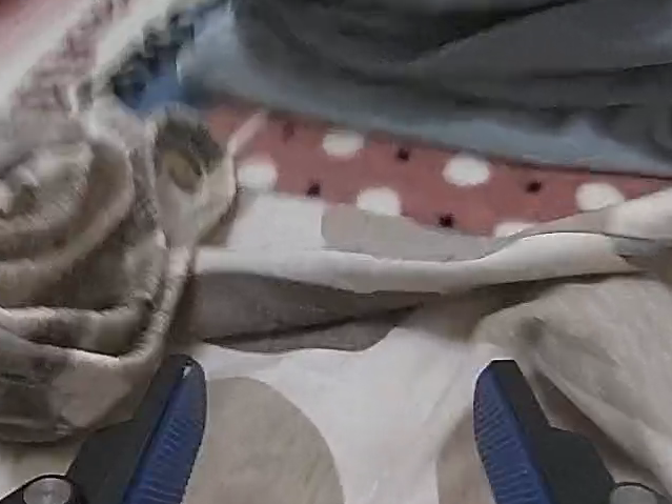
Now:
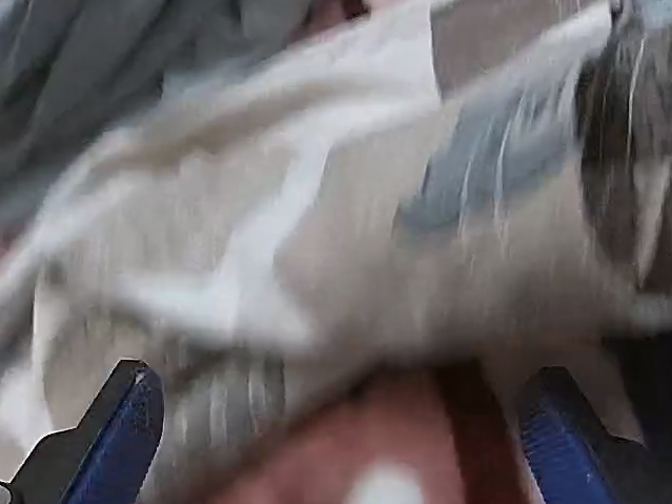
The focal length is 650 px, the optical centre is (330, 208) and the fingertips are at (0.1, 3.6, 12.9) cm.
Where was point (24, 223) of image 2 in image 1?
[327, 130]
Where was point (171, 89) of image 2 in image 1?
[576, 137]
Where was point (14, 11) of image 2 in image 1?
out of view
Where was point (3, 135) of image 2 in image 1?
[383, 41]
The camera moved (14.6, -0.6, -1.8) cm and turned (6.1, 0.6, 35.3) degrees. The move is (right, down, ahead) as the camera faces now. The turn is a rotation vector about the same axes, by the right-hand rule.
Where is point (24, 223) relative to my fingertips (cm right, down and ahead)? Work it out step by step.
Same point in image 1: (327, 130)
Lens distortion: too large to triangulate
Depth by eye ≈ 32.7 cm
Right of the camera ≈ -16.7 cm
Down from the camera ≈ 0.8 cm
From the fingertips = (right, down, depth) - fingertips = (-16.7, 0.8, 32.7) - (0.1, 3.6, 12.9) = (-16.8, -2.8, 19.8) cm
Between the fingers? no
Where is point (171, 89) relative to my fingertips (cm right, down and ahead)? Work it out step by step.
Same point in image 1: (576, 137)
Lens distortion: large, but it mostly cancels out here
With the camera's turn undone = (576, 137) rotated by (-6.1, -0.6, -35.3) degrees = (501, 78)
Disparity in x = 501 - 171 = 330 px
Pixels from centre = 501 - 330 = 171 px
Depth = (focal length · move right - pixels from centre · move ahead) / disparity = (650 · 14.6 - 171 · (-1.8)) / 330 = (9490 - (-307.8)) / 330 = 9797.8 / 330 = 29.7 cm
Right of the camera ≈ -7.5 cm
Down from the camera ≈ -5.6 cm
From the fingertips = (right, down, depth) - fingertips = (-7.5, -5.6, 29.7) - (0.1, 3.6, 12.9) = (-7.6, -9.2, 16.8) cm
Between the fingers? no
